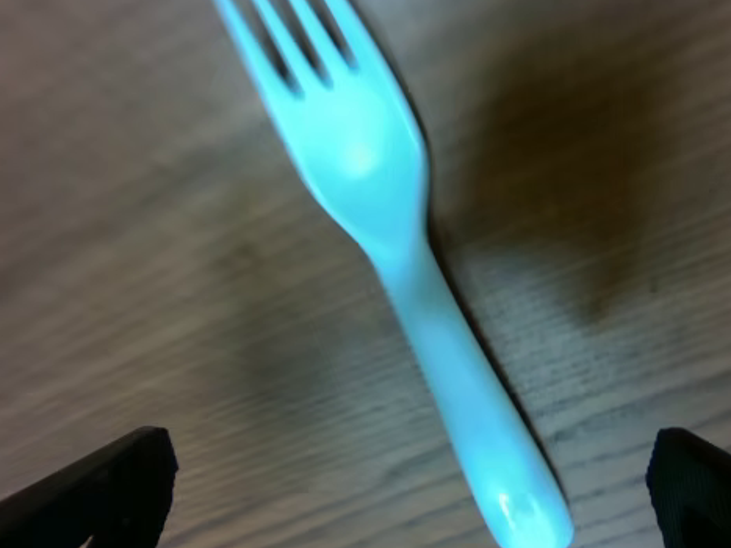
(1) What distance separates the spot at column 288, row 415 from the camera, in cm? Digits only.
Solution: 13.1
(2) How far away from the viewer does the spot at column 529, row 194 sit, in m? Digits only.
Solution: 0.100
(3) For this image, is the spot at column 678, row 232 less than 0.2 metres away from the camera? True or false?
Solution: True
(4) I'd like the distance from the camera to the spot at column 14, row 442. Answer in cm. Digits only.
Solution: 14.7
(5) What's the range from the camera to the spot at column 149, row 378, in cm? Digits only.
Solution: 13.2
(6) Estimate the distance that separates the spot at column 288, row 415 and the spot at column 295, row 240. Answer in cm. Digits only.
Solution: 4.8
